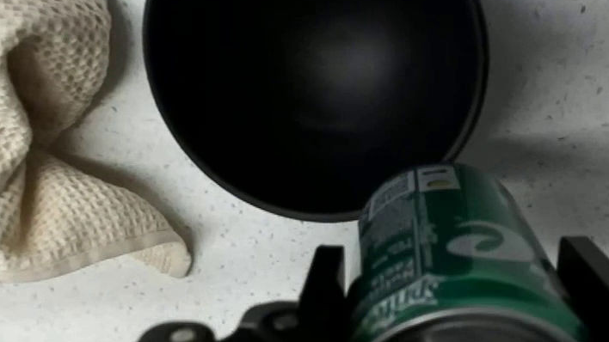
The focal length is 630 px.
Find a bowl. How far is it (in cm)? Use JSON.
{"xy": [312, 76], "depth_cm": 26.7}
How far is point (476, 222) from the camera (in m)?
0.153
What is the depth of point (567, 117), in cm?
27.1
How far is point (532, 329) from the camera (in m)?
0.125
